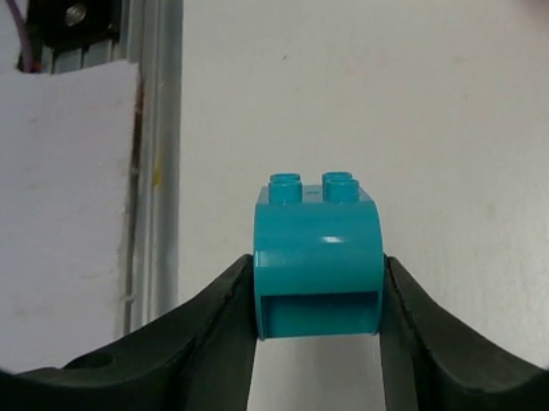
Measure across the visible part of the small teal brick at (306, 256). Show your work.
True size ≈ 3.1 cm
Edges: (254, 256), (382, 256)
Size in the image = 382 − 254 = 128 px
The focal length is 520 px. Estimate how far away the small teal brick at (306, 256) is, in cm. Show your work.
Distance from the camera = focal length × true size / size in the image = 520 × 3.1 / 128 = 12.6 cm
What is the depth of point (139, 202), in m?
0.381
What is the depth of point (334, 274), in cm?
12.6
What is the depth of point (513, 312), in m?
0.286
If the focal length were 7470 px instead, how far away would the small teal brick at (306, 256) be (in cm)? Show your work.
Distance from the camera = focal length × true size / size in the image = 7470 × 3.1 / 128 = 180.9 cm
